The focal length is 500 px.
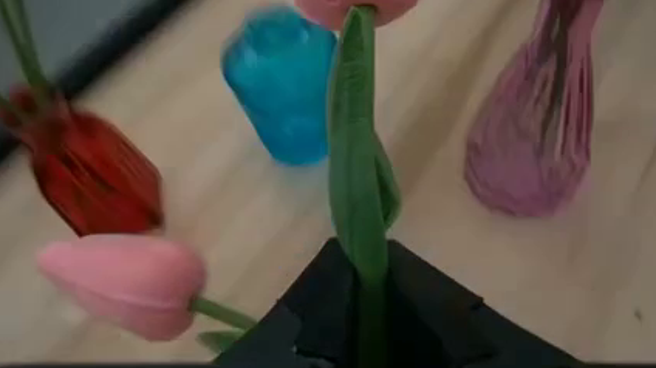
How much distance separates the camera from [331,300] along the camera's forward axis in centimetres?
7.5

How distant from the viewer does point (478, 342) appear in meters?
0.063

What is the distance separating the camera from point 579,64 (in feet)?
0.747

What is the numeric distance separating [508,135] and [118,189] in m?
0.228

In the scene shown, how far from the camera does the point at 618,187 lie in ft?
0.985

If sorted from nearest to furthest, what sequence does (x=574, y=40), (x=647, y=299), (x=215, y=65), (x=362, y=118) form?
(x=362, y=118) < (x=574, y=40) < (x=647, y=299) < (x=215, y=65)

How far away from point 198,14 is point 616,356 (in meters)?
0.412

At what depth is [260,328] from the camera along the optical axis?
6.6 cm

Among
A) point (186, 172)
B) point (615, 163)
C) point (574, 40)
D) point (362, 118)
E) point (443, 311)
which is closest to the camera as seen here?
point (443, 311)

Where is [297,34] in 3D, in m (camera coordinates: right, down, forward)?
(-0.017, -0.084, 0.282)

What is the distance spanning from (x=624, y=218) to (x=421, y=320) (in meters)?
0.267

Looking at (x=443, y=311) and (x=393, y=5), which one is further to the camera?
(x=393, y=5)

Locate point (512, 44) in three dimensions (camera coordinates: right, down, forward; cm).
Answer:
(14.0, -10.6, 37.8)

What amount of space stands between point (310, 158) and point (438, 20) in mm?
168

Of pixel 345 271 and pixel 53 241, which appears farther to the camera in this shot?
pixel 53 241

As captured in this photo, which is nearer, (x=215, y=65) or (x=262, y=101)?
(x=262, y=101)

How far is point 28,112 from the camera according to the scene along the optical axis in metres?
0.262

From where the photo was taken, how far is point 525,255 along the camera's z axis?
11.26 inches

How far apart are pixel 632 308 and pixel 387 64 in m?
0.230

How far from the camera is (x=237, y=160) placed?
0.356m

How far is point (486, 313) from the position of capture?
72 millimetres

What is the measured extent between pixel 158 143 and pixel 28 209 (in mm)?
105

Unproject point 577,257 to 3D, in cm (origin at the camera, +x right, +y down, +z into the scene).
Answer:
(14.0, 4.1, 28.1)
